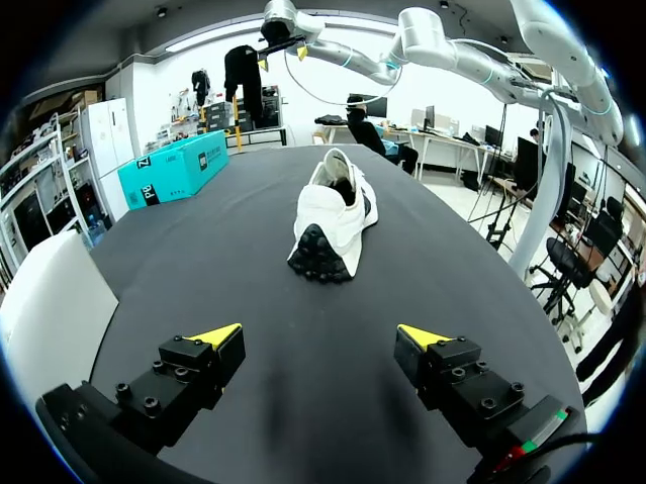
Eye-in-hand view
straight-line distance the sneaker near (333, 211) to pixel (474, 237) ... 325 mm
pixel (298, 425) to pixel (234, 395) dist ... 65 mm
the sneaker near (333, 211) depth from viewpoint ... 225 mm
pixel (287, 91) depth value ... 2603 mm
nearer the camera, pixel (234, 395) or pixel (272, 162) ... Pixel (234, 395)
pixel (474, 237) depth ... 355 mm
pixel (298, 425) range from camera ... 128 mm
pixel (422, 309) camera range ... 228 mm
